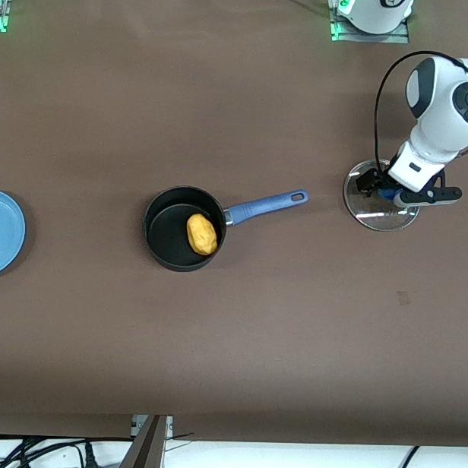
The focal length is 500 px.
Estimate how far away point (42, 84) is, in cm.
120.6
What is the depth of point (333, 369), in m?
0.994
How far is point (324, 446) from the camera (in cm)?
95.2
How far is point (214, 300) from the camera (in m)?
1.039
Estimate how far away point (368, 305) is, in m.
1.037
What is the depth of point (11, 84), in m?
1.206
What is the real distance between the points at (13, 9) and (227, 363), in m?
1.007
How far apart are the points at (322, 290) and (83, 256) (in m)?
0.514
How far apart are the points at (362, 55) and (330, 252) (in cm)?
51.8
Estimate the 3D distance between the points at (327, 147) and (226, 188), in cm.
26.0
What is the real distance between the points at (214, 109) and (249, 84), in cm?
11.0
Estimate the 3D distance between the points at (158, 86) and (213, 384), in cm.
69.0
